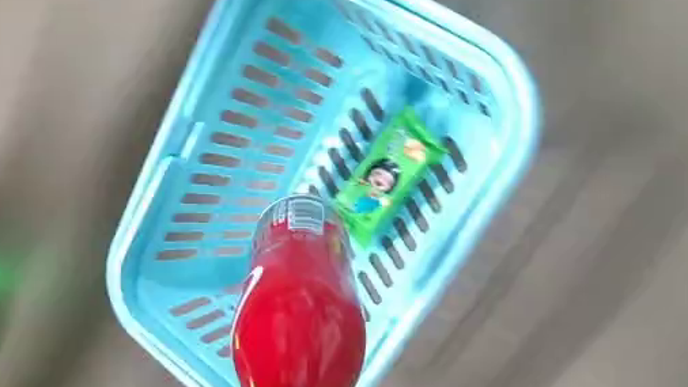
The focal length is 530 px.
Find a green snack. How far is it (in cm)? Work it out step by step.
Location: (386, 177)
Edge pixels: (364, 158), (408, 194)
Size in the image = sqrt((408 - 364)^2 + (194 - 158)^2) = 57 px
Real size ≈ 5.2 cm
Depth = focal length * real size / size in the image = 530 * 5.2 / 57 = 48.4 cm
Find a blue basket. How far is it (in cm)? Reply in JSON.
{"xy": [317, 45], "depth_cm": 44.1}
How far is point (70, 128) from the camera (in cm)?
68.1
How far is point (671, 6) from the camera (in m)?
0.409
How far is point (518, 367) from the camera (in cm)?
48.7
